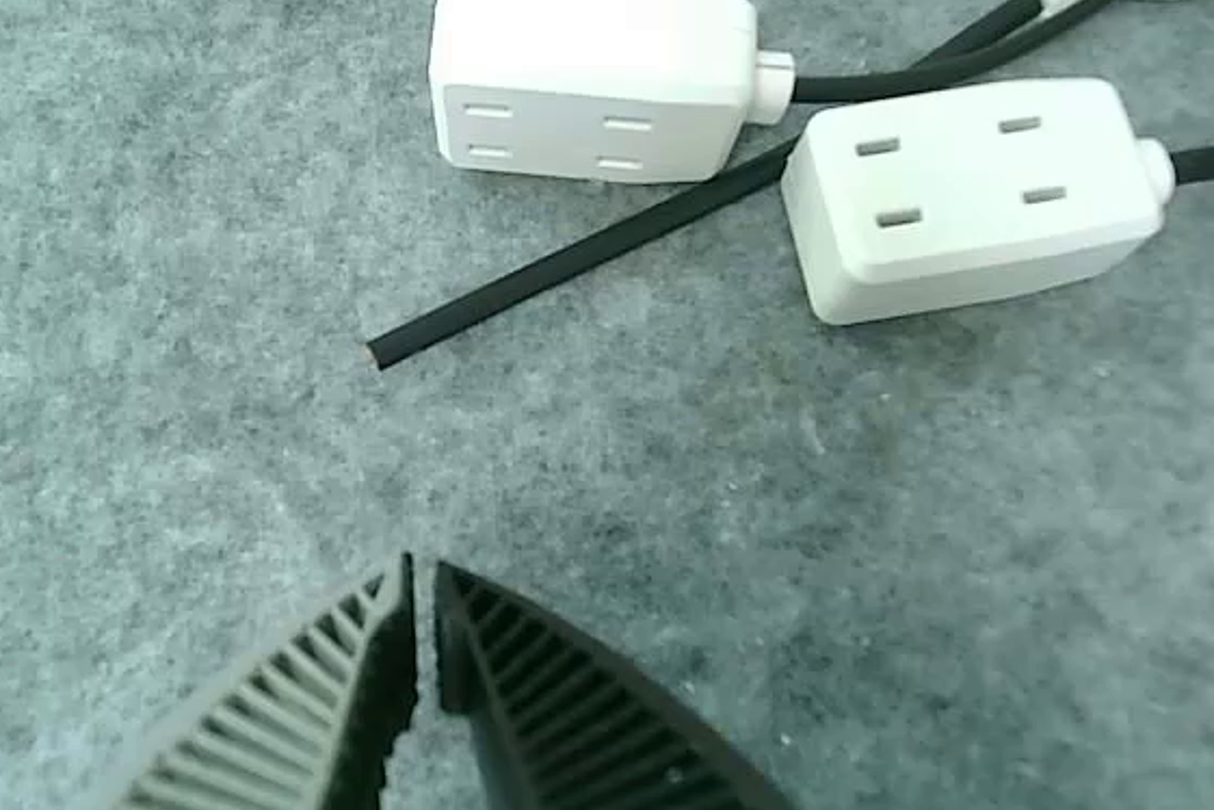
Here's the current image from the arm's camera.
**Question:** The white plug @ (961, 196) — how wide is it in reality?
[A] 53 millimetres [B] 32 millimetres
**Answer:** [B] 32 millimetres

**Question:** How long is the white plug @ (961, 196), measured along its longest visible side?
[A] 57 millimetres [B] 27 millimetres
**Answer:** [A] 57 millimetres

